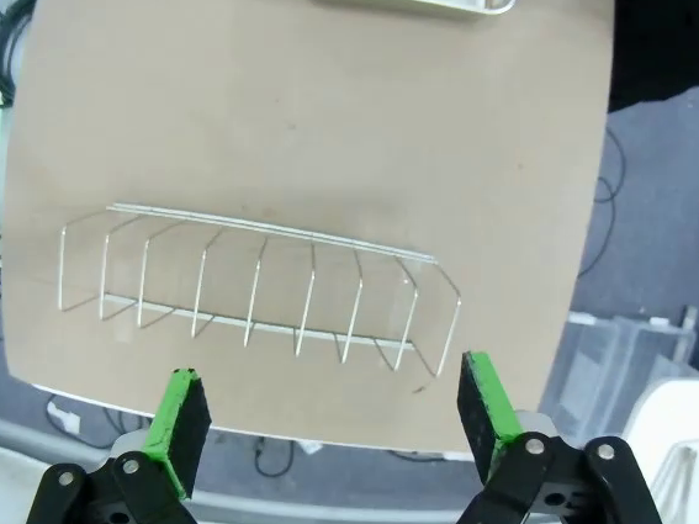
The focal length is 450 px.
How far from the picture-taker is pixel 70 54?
33.9 cm

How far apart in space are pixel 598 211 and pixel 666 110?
50.4 cm

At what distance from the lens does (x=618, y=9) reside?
39.1 centimetres

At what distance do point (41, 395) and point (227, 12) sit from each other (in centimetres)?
155.9

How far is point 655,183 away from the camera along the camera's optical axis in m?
1.340

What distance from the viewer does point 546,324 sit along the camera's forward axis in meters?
0.433

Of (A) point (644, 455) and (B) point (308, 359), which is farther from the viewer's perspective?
(A) point (644, 455)

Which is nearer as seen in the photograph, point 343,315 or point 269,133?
point 269,133

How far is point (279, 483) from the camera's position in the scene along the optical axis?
4.815 feet

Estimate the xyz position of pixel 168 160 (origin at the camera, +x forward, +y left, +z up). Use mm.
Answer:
(369, 160, 90)

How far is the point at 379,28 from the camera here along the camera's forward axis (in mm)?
364

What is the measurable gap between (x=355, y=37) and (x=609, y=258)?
137.0 centimetres

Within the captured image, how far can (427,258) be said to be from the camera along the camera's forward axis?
406mm

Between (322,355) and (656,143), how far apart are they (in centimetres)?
153.0

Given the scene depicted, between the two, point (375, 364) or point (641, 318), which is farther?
point (641, 318)

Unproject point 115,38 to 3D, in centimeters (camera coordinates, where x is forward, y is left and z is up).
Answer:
(34.1, 21.7, 21.0)

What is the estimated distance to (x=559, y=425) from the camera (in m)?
1.453

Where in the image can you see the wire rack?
(258, 292)
